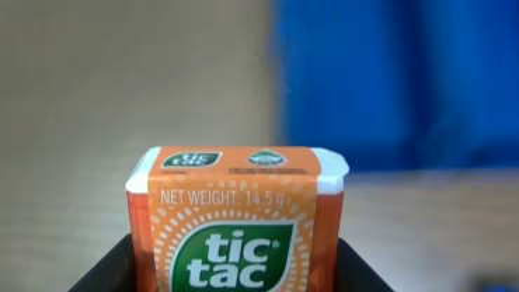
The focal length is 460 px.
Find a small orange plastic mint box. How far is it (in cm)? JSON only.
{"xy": [233, 205], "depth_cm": 7.5}
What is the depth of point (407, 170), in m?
0.325
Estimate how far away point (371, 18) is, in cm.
35.0
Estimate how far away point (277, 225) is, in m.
0.076
